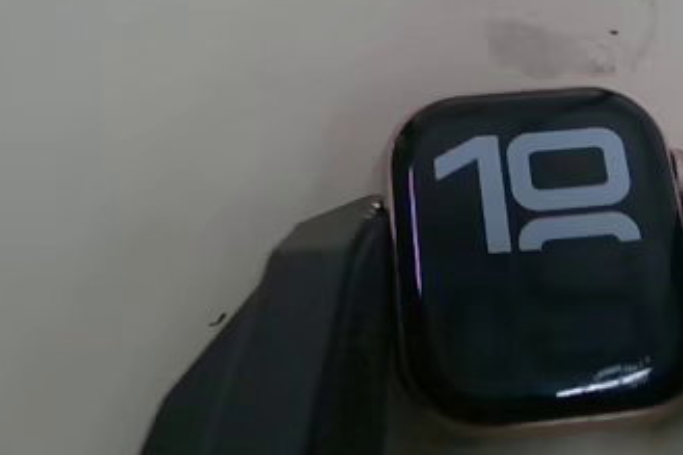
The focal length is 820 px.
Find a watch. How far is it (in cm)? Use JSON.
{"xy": [544, 304], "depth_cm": 8.9}
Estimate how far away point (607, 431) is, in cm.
10.1
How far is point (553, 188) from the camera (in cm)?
9.4
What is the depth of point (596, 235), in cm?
9.2
